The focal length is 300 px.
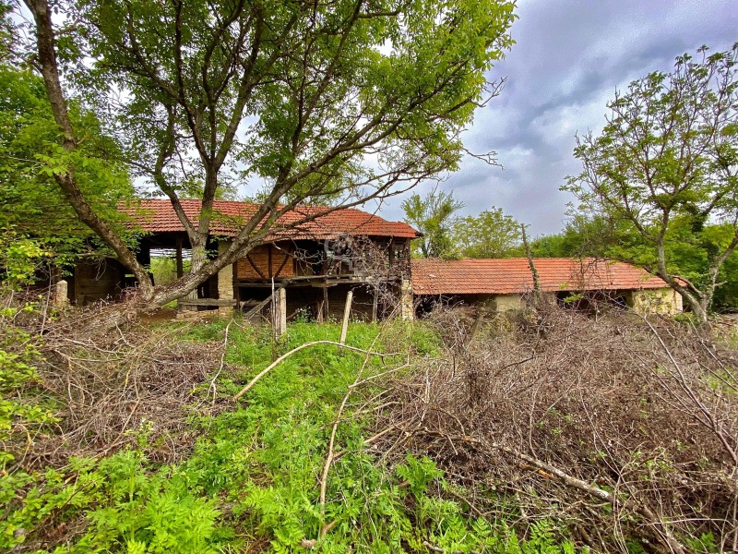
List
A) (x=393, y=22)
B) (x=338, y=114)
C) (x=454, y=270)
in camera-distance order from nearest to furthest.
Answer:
(x=393, y=22) < (x=338, y=114) < (x=454, y=270)

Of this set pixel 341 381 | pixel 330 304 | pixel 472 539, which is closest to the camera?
pixel 472 539

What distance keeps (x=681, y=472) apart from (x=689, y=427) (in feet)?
1.52

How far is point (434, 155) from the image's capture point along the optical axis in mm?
5680

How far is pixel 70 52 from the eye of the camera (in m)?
4.66

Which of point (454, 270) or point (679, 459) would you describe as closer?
point (679, 459)

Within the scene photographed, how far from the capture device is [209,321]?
8.54 metres

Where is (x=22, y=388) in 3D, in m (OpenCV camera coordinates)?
(-3.10, 0.99, 2.70)

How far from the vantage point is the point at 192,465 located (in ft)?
7.71

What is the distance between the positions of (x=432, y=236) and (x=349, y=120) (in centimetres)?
1372

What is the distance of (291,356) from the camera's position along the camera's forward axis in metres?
4.53

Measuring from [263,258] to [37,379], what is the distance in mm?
8408

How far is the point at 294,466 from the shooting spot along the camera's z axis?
2.30 meters

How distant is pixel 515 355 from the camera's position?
4.00 m

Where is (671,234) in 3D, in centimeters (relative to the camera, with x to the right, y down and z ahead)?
(914, -130, 912)

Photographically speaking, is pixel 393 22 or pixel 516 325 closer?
pixel 393 22

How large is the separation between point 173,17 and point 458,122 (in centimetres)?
478

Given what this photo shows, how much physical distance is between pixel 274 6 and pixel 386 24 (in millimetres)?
1762

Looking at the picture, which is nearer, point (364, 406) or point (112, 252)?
point (364, 406)

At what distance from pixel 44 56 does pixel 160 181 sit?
7.74ft

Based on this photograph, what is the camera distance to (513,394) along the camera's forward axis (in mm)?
2871

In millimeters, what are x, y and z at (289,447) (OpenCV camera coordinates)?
(-634, 1352, 2396)

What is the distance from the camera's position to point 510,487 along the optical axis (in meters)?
2.20
